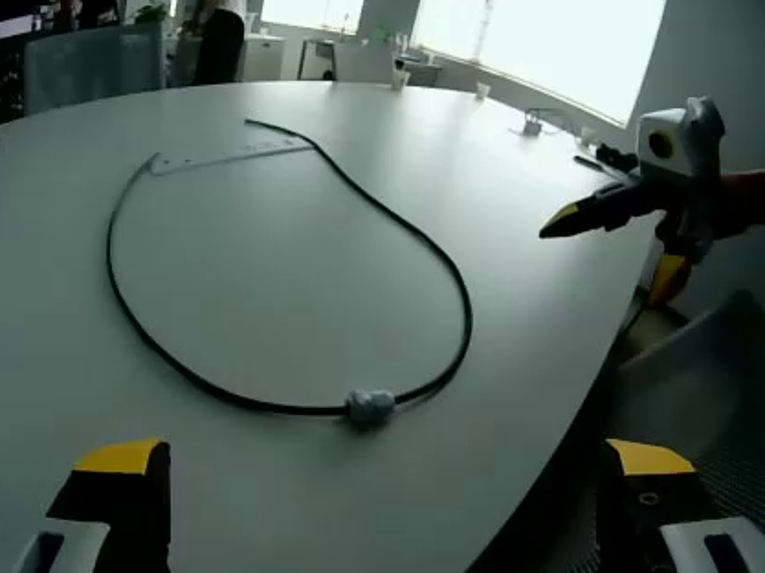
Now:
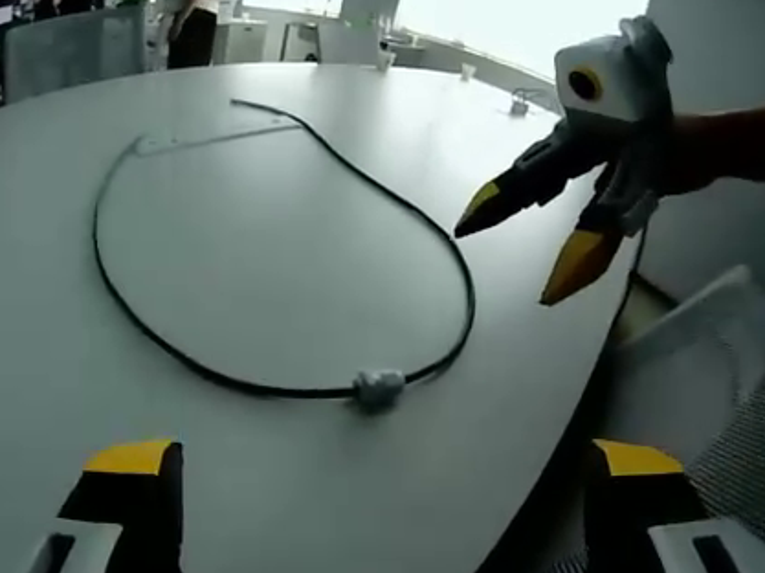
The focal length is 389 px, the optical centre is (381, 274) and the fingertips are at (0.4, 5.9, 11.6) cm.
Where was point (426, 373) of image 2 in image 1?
[418, 394]
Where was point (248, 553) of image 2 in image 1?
[237, 558]
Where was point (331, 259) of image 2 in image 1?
[334, 280]
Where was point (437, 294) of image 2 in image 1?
[436, 317]
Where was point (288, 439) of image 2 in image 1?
[282, 454]
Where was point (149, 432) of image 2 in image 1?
[142, 433]
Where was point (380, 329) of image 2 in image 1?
[378, 348]
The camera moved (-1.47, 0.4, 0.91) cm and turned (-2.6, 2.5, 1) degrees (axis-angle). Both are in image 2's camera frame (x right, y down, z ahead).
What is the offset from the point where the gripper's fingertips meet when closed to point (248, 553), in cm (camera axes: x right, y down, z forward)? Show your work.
In image 1: (237, 558)
Lens distortion: too large to triangulate
Depth ≈ 15.2 cm
Right of the camera ≈ -6.8 cm
Down from the camera ≈ 14.2 cm
From the fingertips = (right, down, depth) - fingertips = (-6.8, 14.2, 15.2) - (0.4, 5.9, 11.6) = (-7.2, 8.3, 3.6) cm
Would closing now pinch that exact spot? no
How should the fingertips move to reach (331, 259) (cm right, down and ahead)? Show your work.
In image 1: (334, 280)
Lens distortion: small
With the camera's turn undone = (334, 280) rotated by (2.6, -2.5, -1) degrees = (317, 263)
Disparity in x = 317 - 331 = -14 px
Pixels from centre = 317 - 381 = -64 px
Depth = (focal length × move right - pixels from centre × move ahead) / disparity = (389 × (-1.47) - (-64) × 0.91) / (-14) = (-571.83 - (-58.24)) / (-14) = -513.59 / (-14) = 36.7 cm
Right of the camera = (x - centre x) × depth / focal length = (331 - 381) × 36.7 / 389 = -4.7 cm
Down from the camera = (y - centre y) × depth / focal length = (259 - 274) × 36.7 / 389 = -1.4 cm
From the fingertips = (right, down, depth) - fingertips = (-4.7, -1.4, 36.7) - (0.4, 5.9, 11.6) = (-5.1, -7.3, 25.1) cm
Would closing now pinch that exact spot? no
